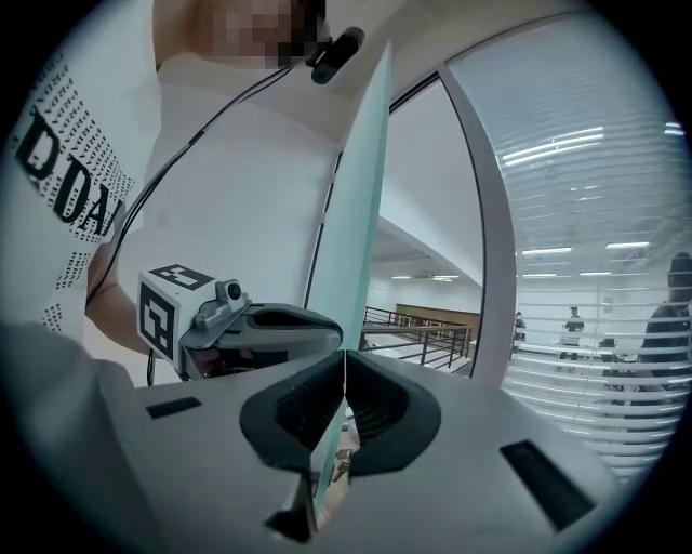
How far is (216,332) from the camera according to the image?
3.70 inches

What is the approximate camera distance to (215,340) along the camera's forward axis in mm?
88

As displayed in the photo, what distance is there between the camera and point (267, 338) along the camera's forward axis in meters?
0.11

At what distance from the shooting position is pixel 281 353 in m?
0.11

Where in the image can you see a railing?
(416, 326)
